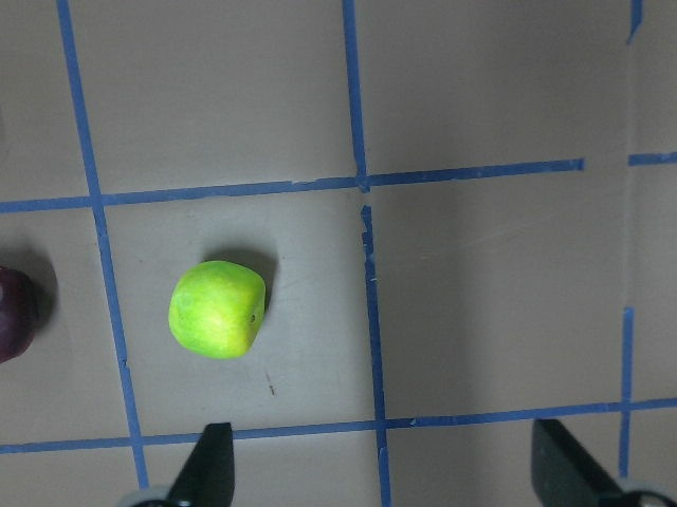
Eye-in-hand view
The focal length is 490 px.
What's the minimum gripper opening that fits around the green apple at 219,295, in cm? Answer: 7.8 centimetres.
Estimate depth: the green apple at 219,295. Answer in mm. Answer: 385 millimetres.
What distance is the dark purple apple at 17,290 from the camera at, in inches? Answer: 16.4 inches.
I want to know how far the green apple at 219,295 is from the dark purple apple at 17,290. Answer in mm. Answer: 184 millimetres.
